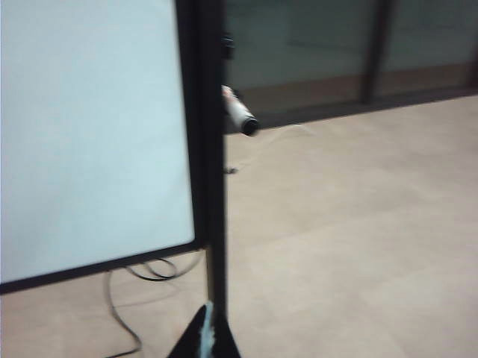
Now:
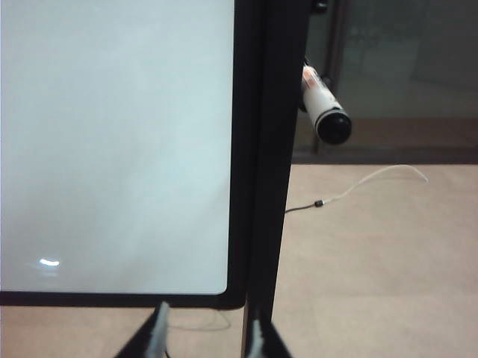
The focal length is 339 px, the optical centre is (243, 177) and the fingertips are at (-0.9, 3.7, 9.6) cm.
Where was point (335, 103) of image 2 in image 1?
[248, 113]
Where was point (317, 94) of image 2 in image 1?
[235, 107]
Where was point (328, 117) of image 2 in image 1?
[247, 123]
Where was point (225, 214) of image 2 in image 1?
[186, 190]
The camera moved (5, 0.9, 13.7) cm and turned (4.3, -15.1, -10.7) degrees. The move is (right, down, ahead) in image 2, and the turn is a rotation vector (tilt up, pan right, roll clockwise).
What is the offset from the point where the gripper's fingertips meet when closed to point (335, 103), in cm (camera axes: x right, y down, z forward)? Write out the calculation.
In image 1: (248, 113)
Lens distortion: small
With the camera's turn undone = (248, 113) rotated by (-4.3, 15.1, 10.7) degrees = (349, 147)
Shift in y = 147 - 103 = 44 px
Pixels from centre = 147 - 177 = -30 px
Depth = (focal length * move down - pixels from centre * move ahead) / shift = (339 * 0.9 - (-30) * 13.7) / 44 = (305.1 - (-411)) / 44 = 716.1 / 44 = 16.3 cm
Right of the camera = (x - centre x) * depth / focal length = (335 - 243) * 16.3 / 339 = 4.4 cm
Down from the camera = (y - centre y) * depth / focal length = (103 - 177) * 16.3 / 339 = -3.6 cm
From the fingertips = (right, down, depth) - fingertips = (4.4, -3.6, 16.3) - (-0.9, 3.7, 9.6) = (5.3, -7.3, 6.7) cm
Would closing now pinch that exact spot? no
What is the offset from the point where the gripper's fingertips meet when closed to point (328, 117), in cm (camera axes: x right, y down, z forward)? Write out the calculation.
In image 1: (247, 123)
Lens distortion: small
With the camera's turn undone = (247, 123) rotated by (-4.3, 15.1, 10.7) degrees = (346, 157)
Shift in y = 157 - 117 = 40 px
Pixels from centre = 157 - 177 = -20 px
Depth = (focal length * move down - pixels from centre * move ahead) / shift = (339 * 0.9 - (-20) * 13.7) / 40 = (305.1 - (-274)) / 40 = 579.1 / 40 = 14.5 cm
Right of the camera = (x - centre x) * depth / focal length = (328 - 243) * 14.5 / 339 = 3.6 cm
Down from the camera = (y - centre y) * depth / focal length = (117 - 177) * 14.5 / 339 = -2.6 cm
From the fingertips = (right, down, depth) - fingertips = (3.6, -2.6, 14.5) - (-0.9, 3.7, 9.6) = (4.5, -6.3, 4.9) cm
Would closing now pinch that exact spot? no
